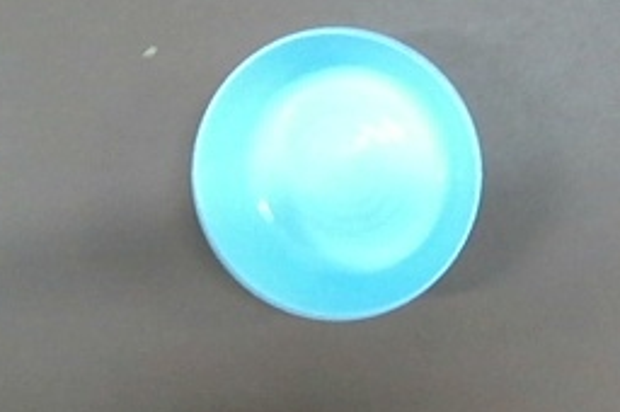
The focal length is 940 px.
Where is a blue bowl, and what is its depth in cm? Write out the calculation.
Pixel: (335, 156)
Endpoints: (336, 27), (336, 318)
Size in pixels = 318 - 27 = 291 px
Physical size ≈ 12.5 cm
Distance from the camera = focal length × physical size / size in pixels = 940 × 12.5 / 291 = 40.4 cm
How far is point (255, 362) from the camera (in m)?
0.447
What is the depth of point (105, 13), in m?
0.420
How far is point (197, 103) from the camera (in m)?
0.426
